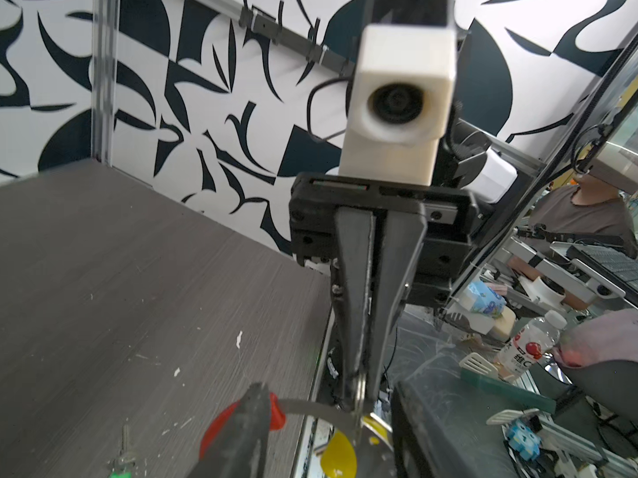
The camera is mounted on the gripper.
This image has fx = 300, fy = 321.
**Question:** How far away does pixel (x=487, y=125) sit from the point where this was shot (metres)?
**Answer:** It's about 0.623 m away.

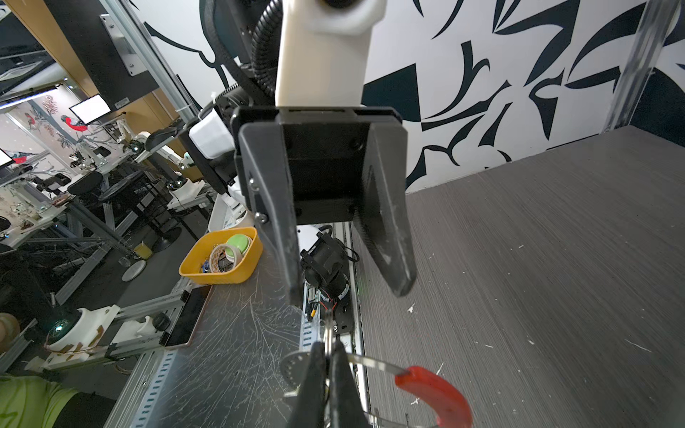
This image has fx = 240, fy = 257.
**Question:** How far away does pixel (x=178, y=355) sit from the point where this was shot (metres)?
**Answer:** It's about 0.579 m away.

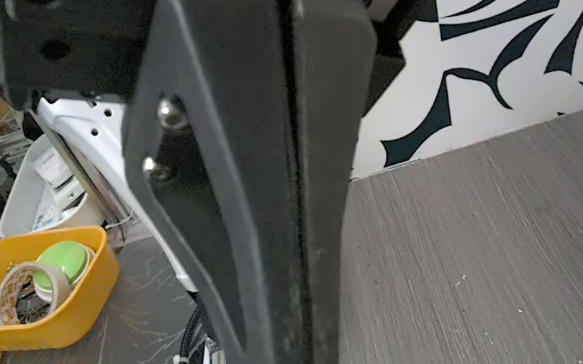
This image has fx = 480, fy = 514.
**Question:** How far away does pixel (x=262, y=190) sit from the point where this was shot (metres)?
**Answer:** It's about 0.090 m away.

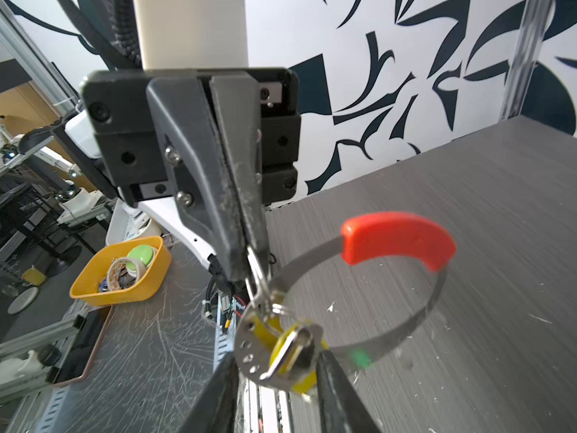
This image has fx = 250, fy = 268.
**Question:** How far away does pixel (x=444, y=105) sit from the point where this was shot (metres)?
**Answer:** It's about 0.694 m away.

